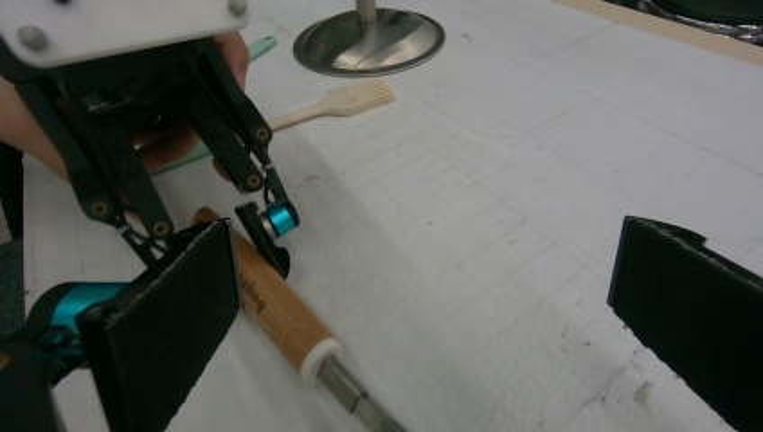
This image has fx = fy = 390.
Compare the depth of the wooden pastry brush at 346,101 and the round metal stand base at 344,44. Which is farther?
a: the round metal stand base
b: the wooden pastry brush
a
